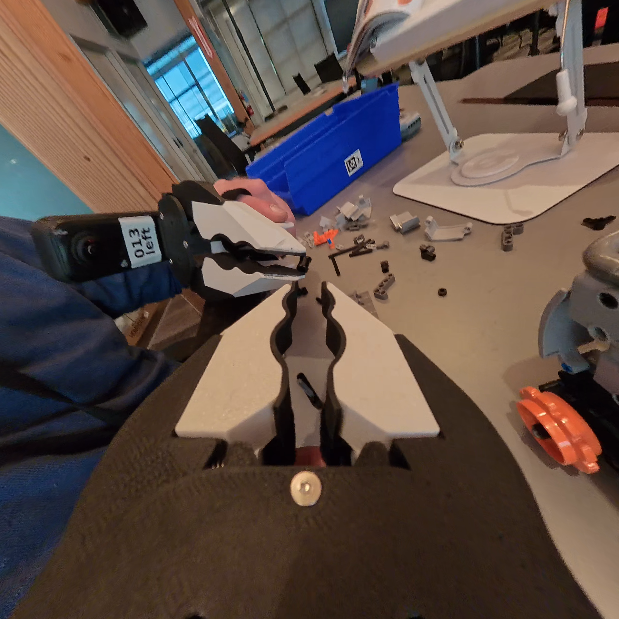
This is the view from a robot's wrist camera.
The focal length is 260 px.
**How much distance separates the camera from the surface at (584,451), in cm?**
11.1 cm

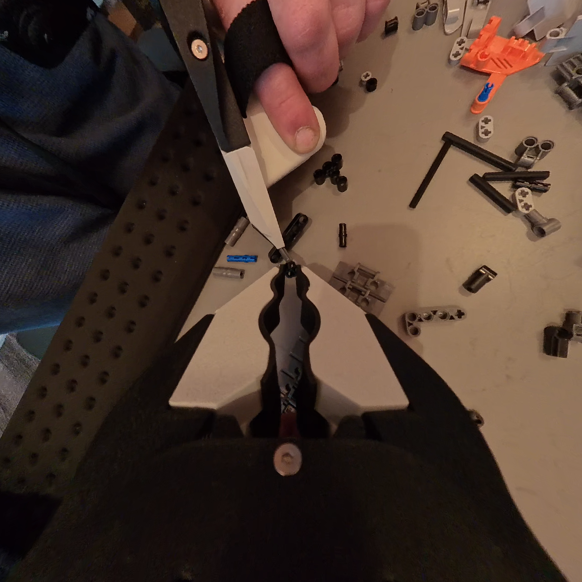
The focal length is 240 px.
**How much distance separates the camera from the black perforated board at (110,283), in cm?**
19.5 cm

